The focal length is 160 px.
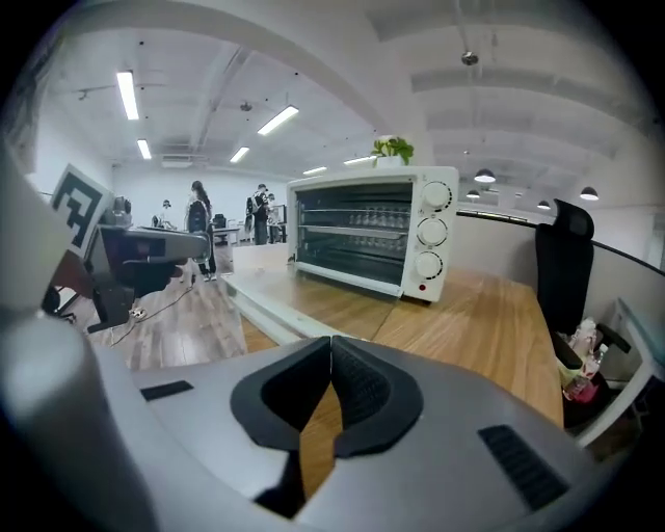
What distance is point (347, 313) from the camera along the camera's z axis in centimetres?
27.9

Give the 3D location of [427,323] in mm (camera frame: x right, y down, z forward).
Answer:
(166, 109, 246)

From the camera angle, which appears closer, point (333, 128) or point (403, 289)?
point (403, 289)

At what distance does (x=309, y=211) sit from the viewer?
44.5cm

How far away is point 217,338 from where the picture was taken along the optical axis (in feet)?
3.52

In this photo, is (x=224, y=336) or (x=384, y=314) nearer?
(x=384, y=314)

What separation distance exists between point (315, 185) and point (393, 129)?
7.152ft

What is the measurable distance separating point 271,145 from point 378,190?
593.7 cm

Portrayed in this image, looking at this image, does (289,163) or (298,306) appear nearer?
(298,306)

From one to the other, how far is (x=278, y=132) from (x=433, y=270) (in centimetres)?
543.5

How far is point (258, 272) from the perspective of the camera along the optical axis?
0.46m

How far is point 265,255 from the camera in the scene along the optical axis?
0.69m

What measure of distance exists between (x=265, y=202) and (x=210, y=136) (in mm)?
3038

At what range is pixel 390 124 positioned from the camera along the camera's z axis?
1545 mm

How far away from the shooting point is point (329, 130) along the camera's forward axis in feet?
12.57

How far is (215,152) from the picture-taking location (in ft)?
12.94

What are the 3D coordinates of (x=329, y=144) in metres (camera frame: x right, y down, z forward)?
(-0.139, -4.041, 4.687)

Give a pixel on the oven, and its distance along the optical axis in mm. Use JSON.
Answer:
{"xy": [374, 233], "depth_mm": 335}
